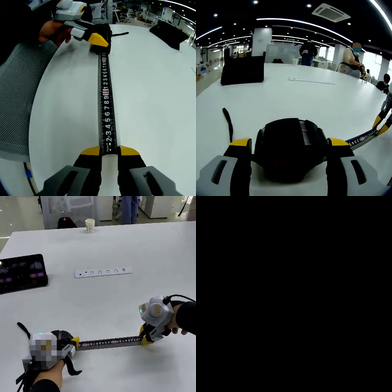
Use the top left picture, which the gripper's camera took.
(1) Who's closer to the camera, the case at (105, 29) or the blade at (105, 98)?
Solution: Going with the blade.
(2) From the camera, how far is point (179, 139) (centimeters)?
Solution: I'd say 9.8 centimeters.
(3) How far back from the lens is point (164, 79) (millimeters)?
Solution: Roughly 162 millimeters from the viewpoint.
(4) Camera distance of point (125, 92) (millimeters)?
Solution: Roughly 160 millimeters.
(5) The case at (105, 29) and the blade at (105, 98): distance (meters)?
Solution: Somewhere around 0.194 meters.
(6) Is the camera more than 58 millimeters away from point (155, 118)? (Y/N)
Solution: Y
